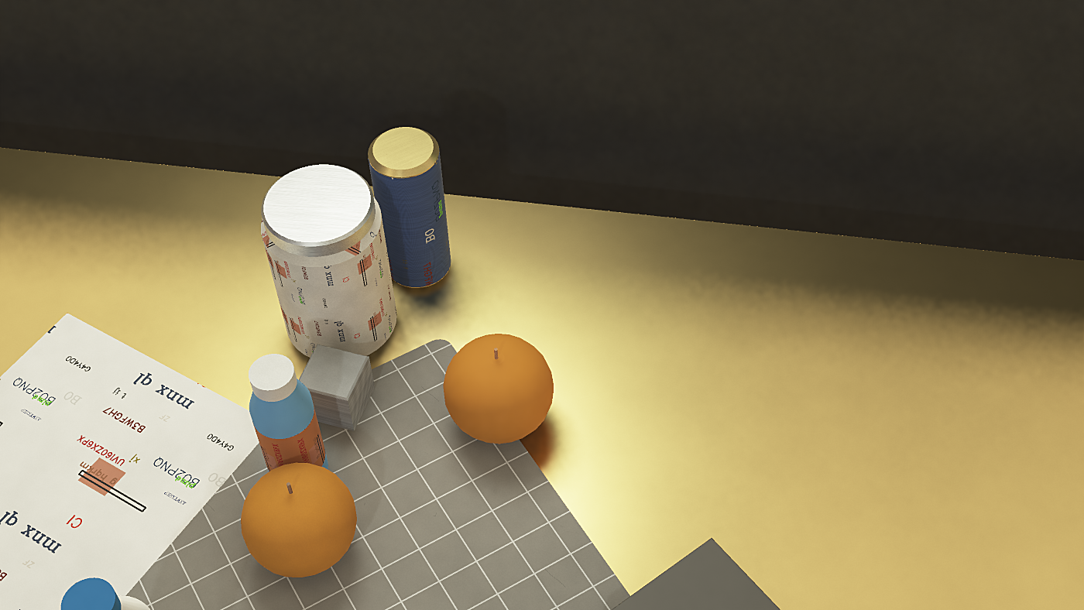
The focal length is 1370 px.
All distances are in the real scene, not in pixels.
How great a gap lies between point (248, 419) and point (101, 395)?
0.118 meters

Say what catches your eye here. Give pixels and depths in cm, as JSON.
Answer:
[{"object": "jar", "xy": [329, 260], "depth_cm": 96.3}, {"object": "block", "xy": [338, 385], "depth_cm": 99.2}]

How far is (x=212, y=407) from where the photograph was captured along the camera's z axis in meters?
1.032

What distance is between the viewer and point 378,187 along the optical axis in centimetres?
102.1

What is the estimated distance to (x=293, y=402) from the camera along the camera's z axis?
91.6 centimetres

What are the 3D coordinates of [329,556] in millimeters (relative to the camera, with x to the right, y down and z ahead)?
(-141, 167, 908)

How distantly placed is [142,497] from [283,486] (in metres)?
0.141

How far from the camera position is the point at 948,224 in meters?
1.244

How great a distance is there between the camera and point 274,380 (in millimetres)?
901

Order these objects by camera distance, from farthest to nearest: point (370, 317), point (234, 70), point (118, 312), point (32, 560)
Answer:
point (234, 70) > point (118, 312) > point (370, 317) > point (32, 560)

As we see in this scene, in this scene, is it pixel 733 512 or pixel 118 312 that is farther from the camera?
pixel 118 312

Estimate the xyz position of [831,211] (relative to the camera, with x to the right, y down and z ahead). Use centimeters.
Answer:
(26.5, -8.5, 125.5)

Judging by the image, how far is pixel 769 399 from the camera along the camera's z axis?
40.51 inches

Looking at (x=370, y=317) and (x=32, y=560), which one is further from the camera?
(x=370, y=317)

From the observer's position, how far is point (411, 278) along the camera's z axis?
42.87 inches

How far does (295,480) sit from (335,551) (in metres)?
0.054

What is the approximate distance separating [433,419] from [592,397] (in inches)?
4.74

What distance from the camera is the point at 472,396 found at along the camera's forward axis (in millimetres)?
958
